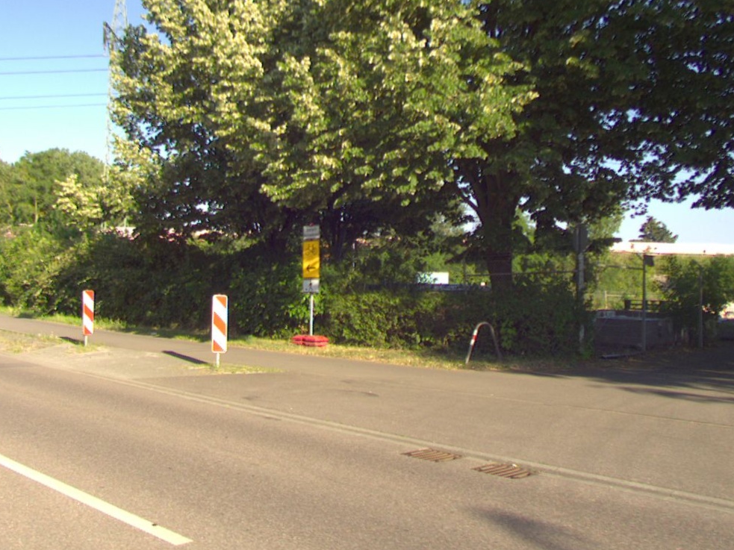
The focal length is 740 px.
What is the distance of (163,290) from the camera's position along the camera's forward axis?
22712 millimetres

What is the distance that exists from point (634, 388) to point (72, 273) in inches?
922

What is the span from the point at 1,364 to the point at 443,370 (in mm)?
8303

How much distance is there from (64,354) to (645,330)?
530 inches

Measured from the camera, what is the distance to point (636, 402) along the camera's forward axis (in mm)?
9915

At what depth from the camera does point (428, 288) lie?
674 inches

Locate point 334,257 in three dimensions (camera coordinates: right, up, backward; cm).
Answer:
(-87, 46, -1967)

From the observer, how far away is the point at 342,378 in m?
11.9

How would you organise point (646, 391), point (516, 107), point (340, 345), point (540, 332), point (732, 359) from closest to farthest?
point (646, 391)
point (516, 107)
point (540, 332)
point (732, 359)
point (340, 345)

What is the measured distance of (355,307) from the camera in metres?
17.9

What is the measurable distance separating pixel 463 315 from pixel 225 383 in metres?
5.96

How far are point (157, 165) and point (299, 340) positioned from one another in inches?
293

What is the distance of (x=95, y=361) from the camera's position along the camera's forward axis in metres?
14.4

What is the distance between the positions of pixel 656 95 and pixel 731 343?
859 cm

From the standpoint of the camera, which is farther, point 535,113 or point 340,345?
point 340,345

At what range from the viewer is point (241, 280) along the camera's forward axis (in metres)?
20.5

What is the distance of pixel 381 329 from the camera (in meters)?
17.7

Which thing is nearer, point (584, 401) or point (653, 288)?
point (584, 401)

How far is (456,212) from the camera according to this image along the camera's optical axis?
969 inches

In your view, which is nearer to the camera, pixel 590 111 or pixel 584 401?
pixel 584 401

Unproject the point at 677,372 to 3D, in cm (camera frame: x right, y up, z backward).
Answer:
(534, -164, -1331)

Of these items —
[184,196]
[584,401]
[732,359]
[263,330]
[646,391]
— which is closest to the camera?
[584,401]

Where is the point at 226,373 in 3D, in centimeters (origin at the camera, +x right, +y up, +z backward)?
(-245, -166, -1281)
